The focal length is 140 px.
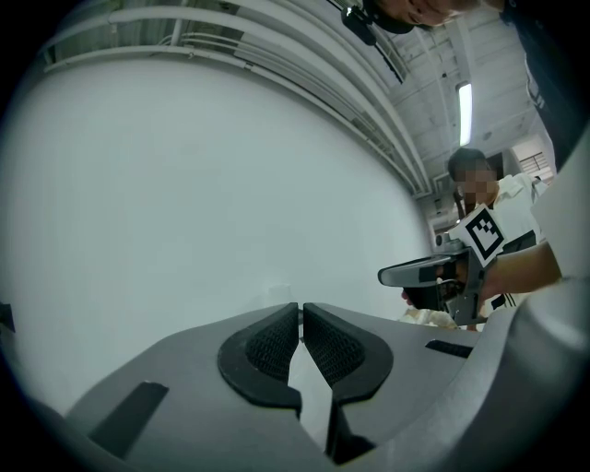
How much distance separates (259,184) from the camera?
0.491m

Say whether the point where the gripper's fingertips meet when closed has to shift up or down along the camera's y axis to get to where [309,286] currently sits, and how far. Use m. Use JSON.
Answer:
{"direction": "down", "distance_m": 0.142}

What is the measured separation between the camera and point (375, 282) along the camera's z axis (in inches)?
30.96

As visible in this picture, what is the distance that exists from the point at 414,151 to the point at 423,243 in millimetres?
1940

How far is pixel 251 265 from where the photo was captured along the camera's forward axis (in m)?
0.402

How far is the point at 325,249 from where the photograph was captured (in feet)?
1.972

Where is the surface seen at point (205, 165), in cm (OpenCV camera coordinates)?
(-30.5, -22.9, 38.6)

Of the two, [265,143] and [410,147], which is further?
[410,147]

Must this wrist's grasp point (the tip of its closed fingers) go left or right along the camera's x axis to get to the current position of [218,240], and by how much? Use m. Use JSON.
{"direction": "left", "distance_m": 0.232}

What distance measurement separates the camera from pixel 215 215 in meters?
0.375

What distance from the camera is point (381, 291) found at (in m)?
0.809

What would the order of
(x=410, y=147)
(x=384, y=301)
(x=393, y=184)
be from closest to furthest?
1. (x=384, y=301)
2. (x=410, y=147)
3. (x=393, y=184)

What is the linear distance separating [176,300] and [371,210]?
47.59 inches

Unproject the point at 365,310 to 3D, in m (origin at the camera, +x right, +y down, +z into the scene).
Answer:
(0.378, 0.419, 0.667)

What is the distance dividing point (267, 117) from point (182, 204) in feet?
2.130

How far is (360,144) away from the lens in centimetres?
140.6

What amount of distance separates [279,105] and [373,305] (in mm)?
1409

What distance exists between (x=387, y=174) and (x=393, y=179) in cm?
25.8

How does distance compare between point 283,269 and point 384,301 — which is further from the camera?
point 384,301

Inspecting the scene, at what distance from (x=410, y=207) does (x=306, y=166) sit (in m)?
2.635

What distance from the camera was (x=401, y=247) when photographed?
126.9cm

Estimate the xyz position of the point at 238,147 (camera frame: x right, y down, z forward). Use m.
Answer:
(-0.232, -0.342, 0.475)

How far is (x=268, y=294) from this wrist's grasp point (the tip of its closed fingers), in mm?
332

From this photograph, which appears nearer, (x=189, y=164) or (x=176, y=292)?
(x=176, y=292)

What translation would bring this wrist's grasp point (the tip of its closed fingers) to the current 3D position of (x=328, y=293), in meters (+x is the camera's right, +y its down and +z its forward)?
(0.124, 0.194, 0.436)

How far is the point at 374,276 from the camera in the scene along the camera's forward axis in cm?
79.7

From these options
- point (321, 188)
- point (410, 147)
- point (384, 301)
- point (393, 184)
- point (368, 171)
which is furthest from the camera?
point (393, 184)
